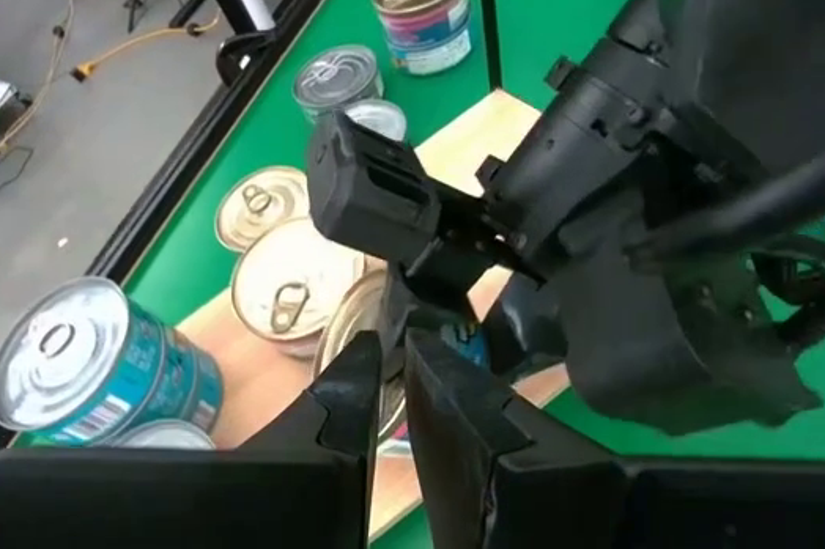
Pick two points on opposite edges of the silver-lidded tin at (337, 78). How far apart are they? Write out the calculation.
True size ≈ 8.6 cm
Edges: (293, 95), (376, 65)
Size in the image = √((376 - 293)² + (95 - 65)²) = 88 px
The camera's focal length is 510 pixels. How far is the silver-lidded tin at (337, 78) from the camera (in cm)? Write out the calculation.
Distance from the camera = focal length × true size / size in the image = 510 × 8.6 / 88 = 49.8 cm
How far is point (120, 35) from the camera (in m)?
2.855
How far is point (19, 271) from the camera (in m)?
2.053
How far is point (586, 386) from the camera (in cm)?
13.8
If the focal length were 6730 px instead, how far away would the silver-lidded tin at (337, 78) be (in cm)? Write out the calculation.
Distance from the camera = focal length × true size / size in the image = 6730 × 8.6 / 88 = 657.7 cm
